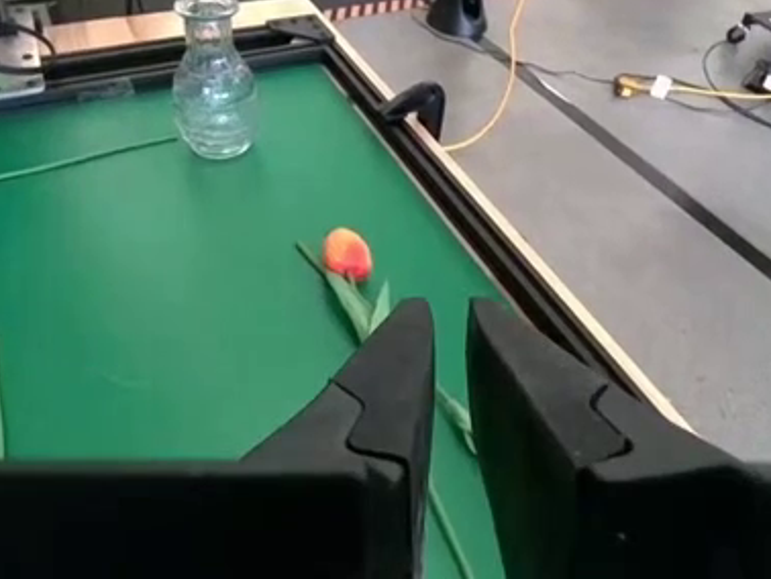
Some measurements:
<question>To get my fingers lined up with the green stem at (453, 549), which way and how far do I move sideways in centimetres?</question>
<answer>2.4cm right, roughly.</answer>
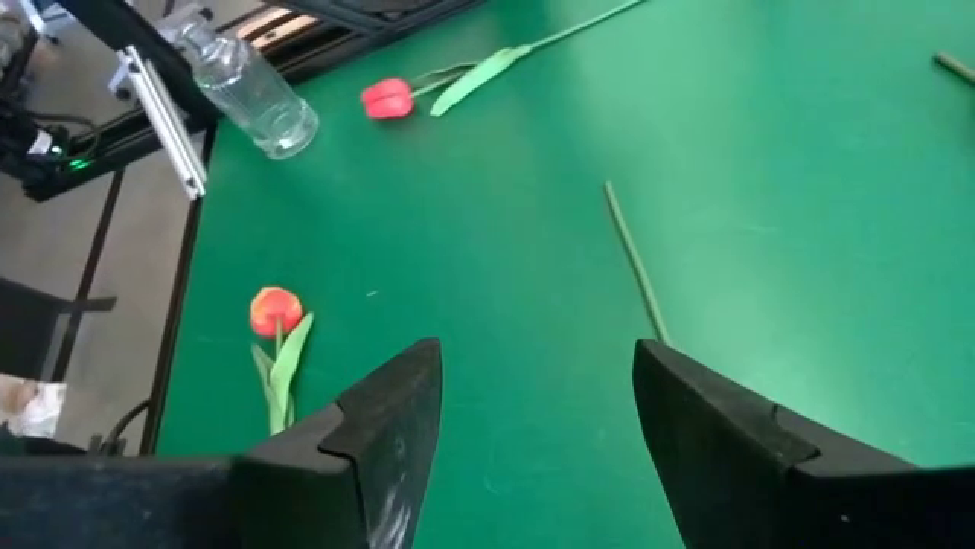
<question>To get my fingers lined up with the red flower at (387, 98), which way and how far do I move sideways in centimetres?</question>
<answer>10.4cm left, roughly.</answer>
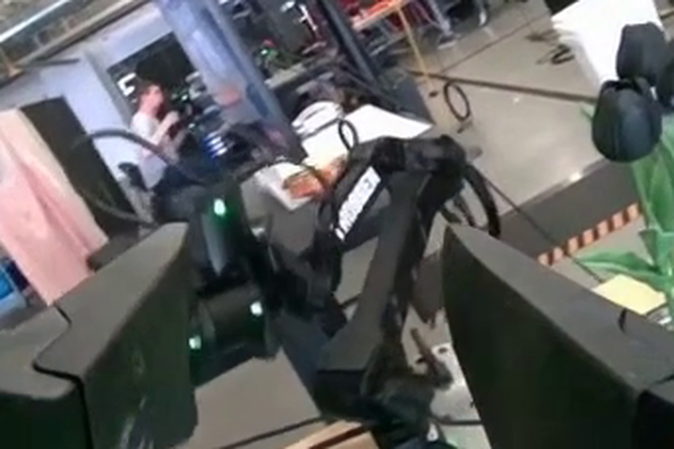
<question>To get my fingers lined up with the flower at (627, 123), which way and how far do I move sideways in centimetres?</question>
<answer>18.3cm right, roughly.</answer>
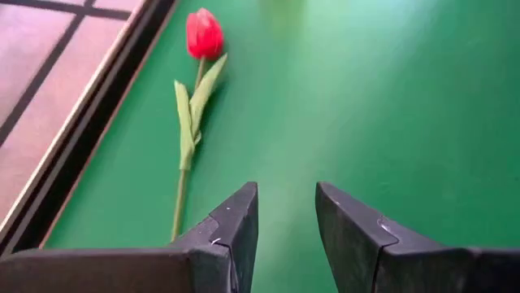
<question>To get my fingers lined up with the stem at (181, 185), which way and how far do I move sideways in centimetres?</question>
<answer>7.7cm left, roughly.</answer>
